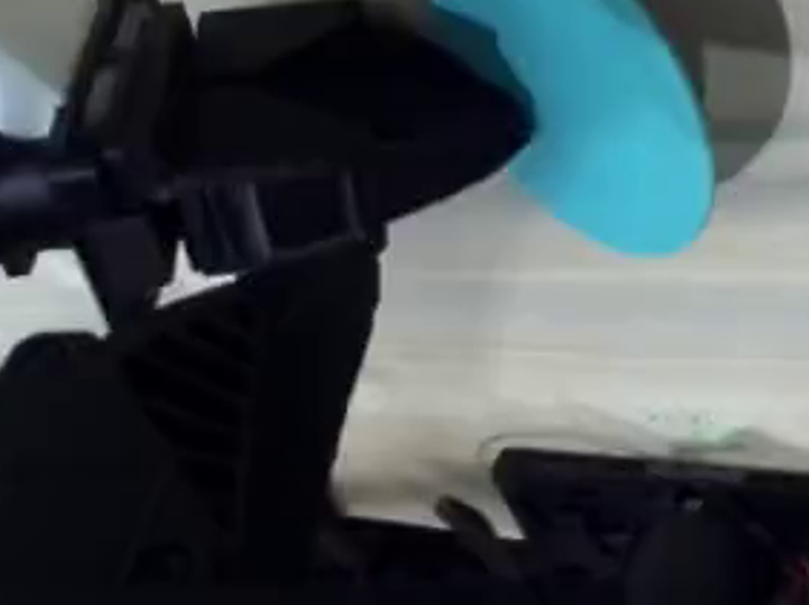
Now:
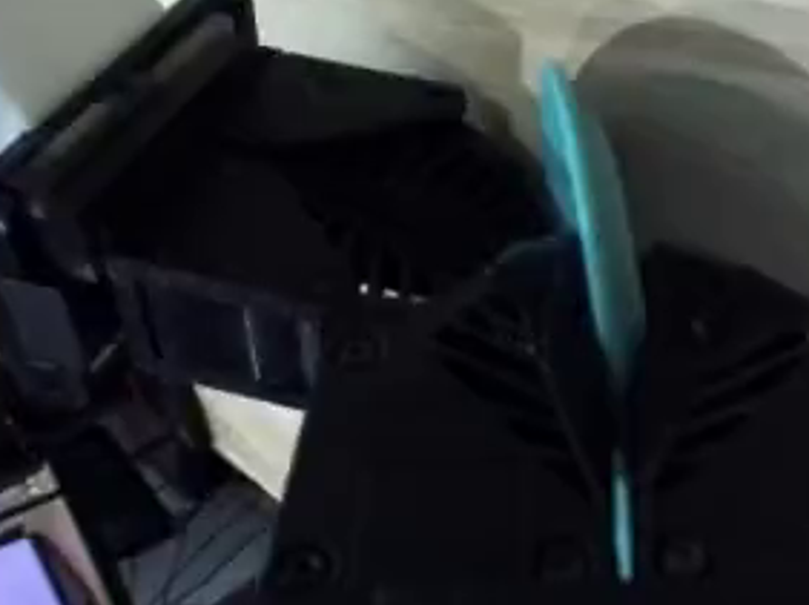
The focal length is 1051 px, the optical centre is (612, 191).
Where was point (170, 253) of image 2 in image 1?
[207, 149]
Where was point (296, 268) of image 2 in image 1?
[310, 130]
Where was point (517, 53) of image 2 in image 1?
out of view
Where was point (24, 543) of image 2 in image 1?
out of view
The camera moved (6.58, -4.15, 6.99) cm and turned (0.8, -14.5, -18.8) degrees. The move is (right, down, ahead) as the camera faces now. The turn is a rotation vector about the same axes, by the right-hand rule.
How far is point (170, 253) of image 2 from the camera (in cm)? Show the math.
Match in image 1: (207, 149)
Lens distortion: small
Without the rotation = (207, 149) rotated by (-0.8, 14.5, 18.8) degrees = (517, 87)
Disparity in x = 517 - 170 = 347 px
Pixels from centre = 517 - 612 = -95 px
Depth = (focal length × move right - pixels from centre × move ahead) / disparity = (1051 × 6.58 - (-95) × 6.99) / 347 = (6915.58 - (-664.05)) / 347 = 7579.63 / 347 = 21.8 cm
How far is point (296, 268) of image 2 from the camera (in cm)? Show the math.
Match in image 1: (310, 130)
Lens distortion: small
Without the rotation = (310, 130) rotated by (-0.8, 14.5, 18.8) degrees = (611, 98)
Disparity in x = 611 - 296 = 315 px
Pixels from centre = 611 - 612 = -1 px
Depth = (focal length × move right - pixels from centre × move ahead) / disparity = (1051 × 6.58 - (-1) × 6.99) / 315 = (6915.58 - (-6.99)) / 315 = 6922.57 / 315 = 22.0 cm
